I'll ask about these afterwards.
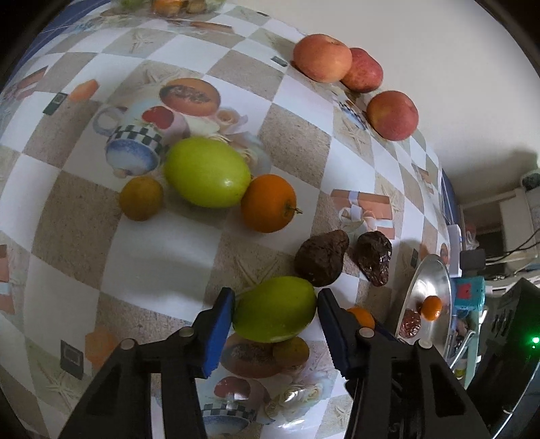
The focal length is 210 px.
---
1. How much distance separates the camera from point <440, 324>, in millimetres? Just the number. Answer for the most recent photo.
249
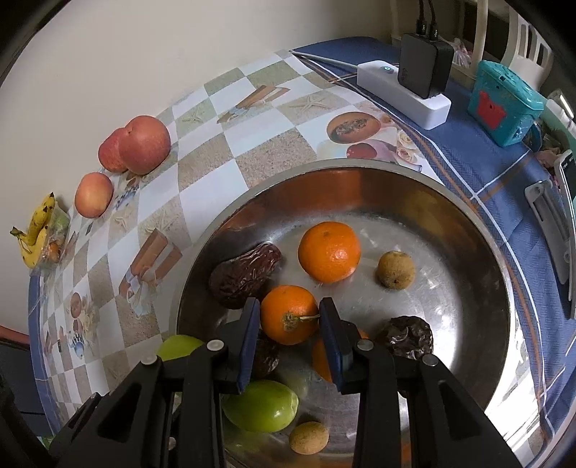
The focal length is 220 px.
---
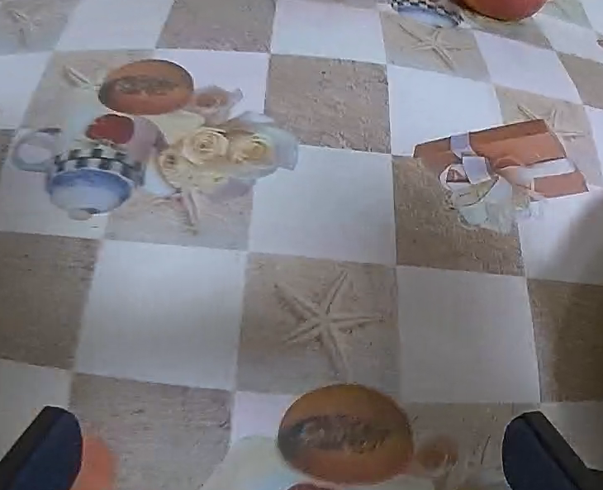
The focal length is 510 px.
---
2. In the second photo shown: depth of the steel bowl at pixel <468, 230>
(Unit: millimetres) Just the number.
107
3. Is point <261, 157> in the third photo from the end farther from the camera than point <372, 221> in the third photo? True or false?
False.
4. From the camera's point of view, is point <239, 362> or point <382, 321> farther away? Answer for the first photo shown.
point <382, 321>
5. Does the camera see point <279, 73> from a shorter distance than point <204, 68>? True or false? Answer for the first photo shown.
False.
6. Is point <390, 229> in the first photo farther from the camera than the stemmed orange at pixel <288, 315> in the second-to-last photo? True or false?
True.
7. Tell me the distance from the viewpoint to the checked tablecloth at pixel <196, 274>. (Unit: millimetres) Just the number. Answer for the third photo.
209
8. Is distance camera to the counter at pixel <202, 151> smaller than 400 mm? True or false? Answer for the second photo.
True.
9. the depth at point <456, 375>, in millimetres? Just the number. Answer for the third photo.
199
